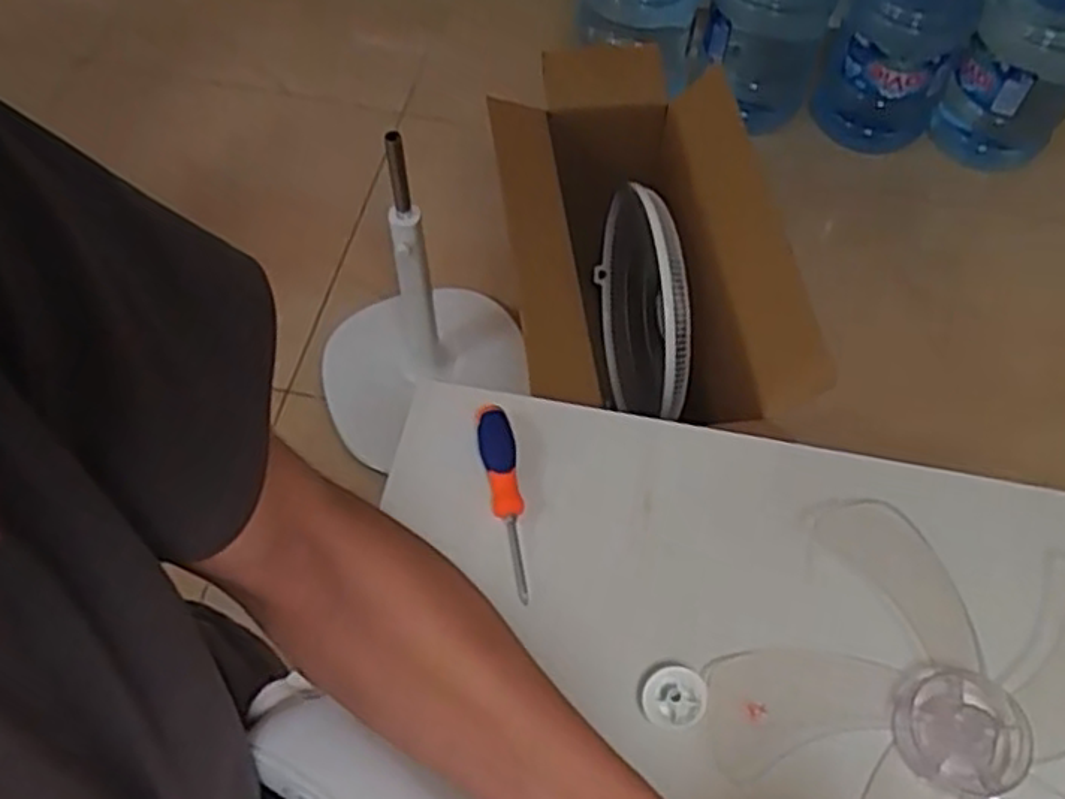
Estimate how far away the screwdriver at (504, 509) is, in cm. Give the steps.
Edges: (488, 406), (528, 604)
True span across the line of sight: about 17.9 cm
Span in the image = sqrt((528 - 488)^2 + (604 - 406)^2) = 202 px
Focal length: about 920 px
Depth = focal length * true span / span in the image = 920 * 17.9 / 202 = 81.5 cm
